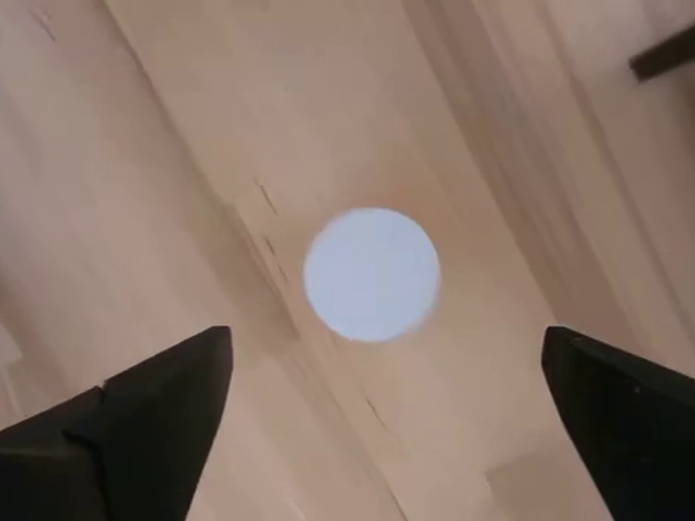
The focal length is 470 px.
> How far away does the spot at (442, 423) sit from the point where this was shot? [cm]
23.1 cm or so.
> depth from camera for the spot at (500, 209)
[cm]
The depth is 21.0 cm.
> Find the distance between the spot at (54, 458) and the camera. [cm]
I'd estimate 5.2 cm.
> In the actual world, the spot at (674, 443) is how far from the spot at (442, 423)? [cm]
It comes to 17.0 cm.
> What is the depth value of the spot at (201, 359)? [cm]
8.8 cm.
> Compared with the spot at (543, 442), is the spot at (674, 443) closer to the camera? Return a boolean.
True
